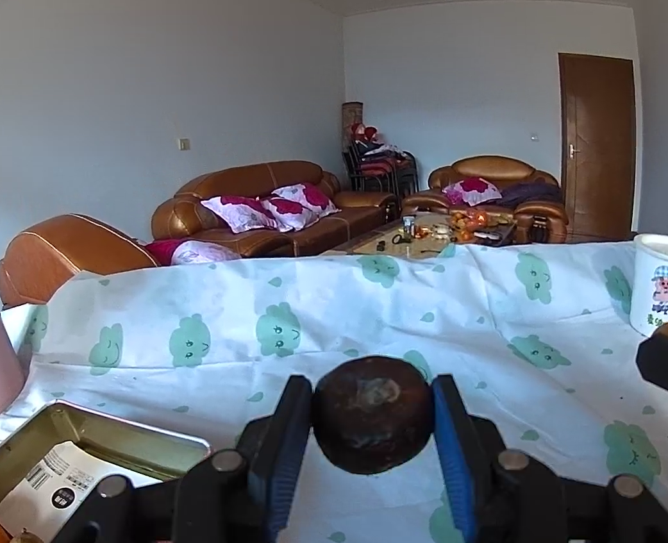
1. Please tell me whether point x=333, y=33 or point x=543, y=41 is farther from the camera.
point x=333, y=33
2. What's the additional depth of point x=271, y=52 compared with point x=159, y=119? [m]
0.89
3. How far would I have to move to get from point x=513, y=100 to point x=603, y=125 in a straight line? [m]
1.06
4. Depth of point x=513, y=100 from the viewer? [m]
3.70
5. Calculate the distance from point x=271, y=52 to point x=536, y=387. [m]
3.94
6. In this picture, how far from the camera is point x=603, y=125? [m]
3.29
7. What is the distance between point x=159, y=119 and point x=333, y=33, measured point to point? [m]
2.77
8. What is the depth value of point x=536, y=387? [m]
0.26
